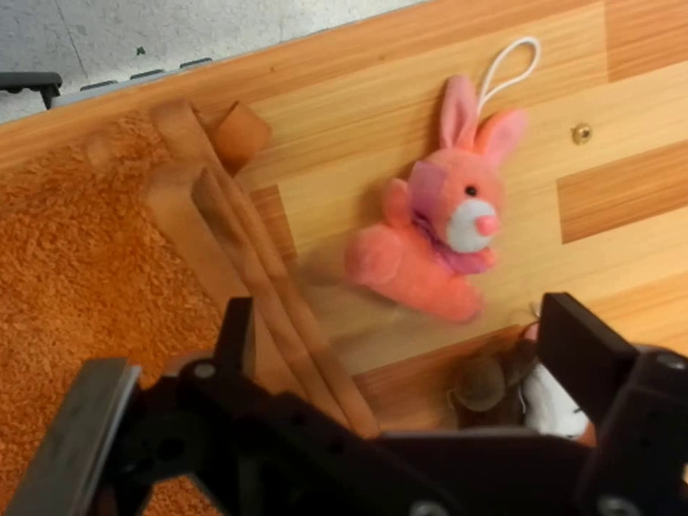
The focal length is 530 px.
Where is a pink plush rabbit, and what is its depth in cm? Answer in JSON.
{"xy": [450, 193], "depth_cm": 18.8}
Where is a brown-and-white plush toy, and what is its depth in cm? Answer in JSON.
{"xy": [485, 387], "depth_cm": 22.0}
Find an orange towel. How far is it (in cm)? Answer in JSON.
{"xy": [34, 308], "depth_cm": 18.0}
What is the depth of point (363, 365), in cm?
22.4
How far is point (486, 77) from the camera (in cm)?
19.1
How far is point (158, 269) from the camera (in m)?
0.168
